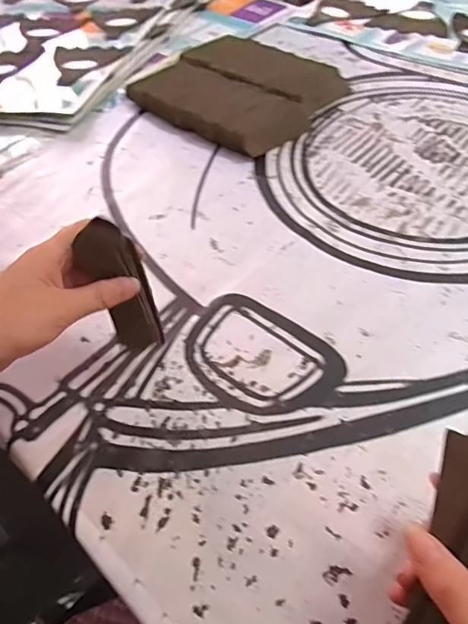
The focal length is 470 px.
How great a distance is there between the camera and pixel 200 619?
10.71 inches

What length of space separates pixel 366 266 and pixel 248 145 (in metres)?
0.21

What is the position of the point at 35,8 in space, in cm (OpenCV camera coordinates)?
(-36.4, -55.7, 86.4)

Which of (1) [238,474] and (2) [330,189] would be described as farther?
(2) [330,189]

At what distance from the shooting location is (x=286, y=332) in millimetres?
396

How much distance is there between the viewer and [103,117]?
25.08 inches

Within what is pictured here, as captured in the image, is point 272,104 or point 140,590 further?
point 272,104

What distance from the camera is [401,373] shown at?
36.1 cm

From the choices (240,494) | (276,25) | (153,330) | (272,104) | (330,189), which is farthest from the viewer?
(276,25)

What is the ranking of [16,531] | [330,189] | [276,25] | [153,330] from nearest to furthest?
[153,330] < [330,189] < [276,25] < [16,531]

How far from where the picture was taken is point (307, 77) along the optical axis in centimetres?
62.4

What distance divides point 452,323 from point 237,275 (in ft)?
0.62

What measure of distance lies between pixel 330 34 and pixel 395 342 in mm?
578

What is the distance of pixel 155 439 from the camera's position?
345 millimetres

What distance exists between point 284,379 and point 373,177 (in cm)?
26.8

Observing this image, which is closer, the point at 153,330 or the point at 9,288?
the point at 9,288

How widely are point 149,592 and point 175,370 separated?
0.513 ft

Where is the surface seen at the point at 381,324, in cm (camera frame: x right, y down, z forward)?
(12.3, 1.0, 39.1)

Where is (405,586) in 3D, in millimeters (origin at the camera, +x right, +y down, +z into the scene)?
(90, 145, 248)

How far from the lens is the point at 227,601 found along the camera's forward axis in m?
0.28

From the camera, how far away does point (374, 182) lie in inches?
19.80

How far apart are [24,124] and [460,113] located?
1.817 feet

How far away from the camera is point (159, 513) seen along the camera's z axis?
312 millimetres
